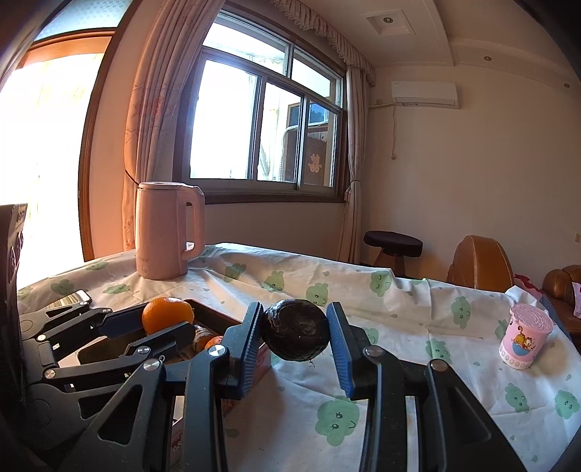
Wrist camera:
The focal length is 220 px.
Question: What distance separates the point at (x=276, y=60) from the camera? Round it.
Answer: 55 in.

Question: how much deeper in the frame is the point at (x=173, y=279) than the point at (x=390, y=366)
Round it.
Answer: 15 in.

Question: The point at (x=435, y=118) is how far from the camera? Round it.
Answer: 69 in.

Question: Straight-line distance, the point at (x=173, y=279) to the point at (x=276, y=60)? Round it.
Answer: 77 in.

